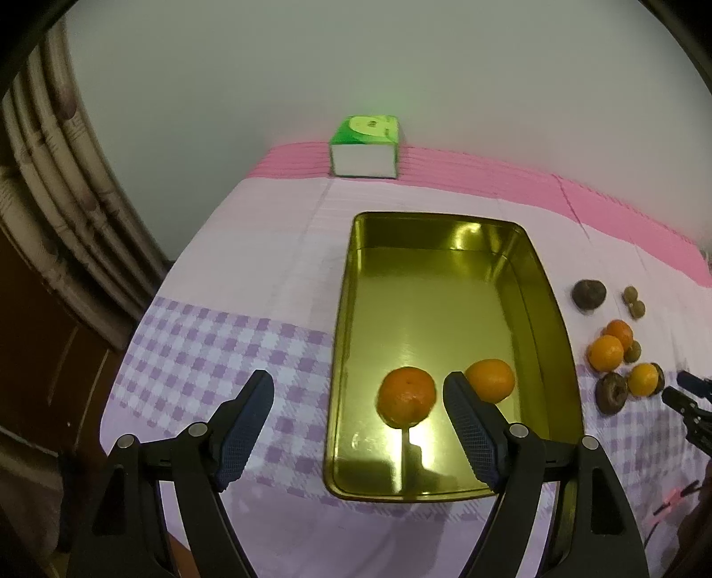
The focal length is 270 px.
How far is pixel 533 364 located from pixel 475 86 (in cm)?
42.7

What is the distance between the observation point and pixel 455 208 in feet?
1.080

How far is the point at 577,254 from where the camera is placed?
0.276 meters

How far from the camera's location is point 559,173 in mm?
384

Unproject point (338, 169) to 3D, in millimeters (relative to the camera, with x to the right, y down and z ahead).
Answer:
(-26, -194, 373)

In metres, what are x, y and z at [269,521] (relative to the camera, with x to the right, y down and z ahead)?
(-0.064, 0.163, 0.145)

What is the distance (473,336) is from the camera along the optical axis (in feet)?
0.734

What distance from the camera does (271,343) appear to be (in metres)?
0.229

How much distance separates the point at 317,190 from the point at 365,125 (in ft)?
0.443

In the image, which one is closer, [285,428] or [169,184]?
[285,428]

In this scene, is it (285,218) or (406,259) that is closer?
(406,259)

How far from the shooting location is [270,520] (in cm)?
14.5

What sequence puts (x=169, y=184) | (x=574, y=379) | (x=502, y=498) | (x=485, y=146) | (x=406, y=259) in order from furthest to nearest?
(x=169, y=184), (x=485, y=146), (x=406, y=259), (x=574, y=379), (x=502, y=498)

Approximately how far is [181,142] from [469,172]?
25.48 inches

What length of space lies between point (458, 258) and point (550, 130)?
0.360 meters

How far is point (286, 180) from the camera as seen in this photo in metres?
0.389

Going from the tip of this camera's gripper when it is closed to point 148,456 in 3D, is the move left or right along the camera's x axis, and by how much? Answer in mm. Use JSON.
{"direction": "left", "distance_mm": 66}

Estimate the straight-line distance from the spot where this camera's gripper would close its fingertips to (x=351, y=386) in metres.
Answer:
0.081

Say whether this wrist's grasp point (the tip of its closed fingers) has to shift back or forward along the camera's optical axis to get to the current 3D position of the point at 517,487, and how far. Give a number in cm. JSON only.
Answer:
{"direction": "back", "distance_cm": 8.2}

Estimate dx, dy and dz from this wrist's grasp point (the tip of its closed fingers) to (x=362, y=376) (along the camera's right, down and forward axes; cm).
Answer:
(0.5, 2.5, 7.9)

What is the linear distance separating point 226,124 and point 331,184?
0.327 meters

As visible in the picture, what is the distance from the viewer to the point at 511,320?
0.749 feet

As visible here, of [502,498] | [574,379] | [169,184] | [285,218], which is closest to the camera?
[502,498]

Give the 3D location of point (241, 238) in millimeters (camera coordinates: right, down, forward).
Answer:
(-143, -78, 315)

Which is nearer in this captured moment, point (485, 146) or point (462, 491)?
point (462, 491)

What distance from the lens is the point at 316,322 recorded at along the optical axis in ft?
0.787

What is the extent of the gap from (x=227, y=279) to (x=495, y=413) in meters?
0.280
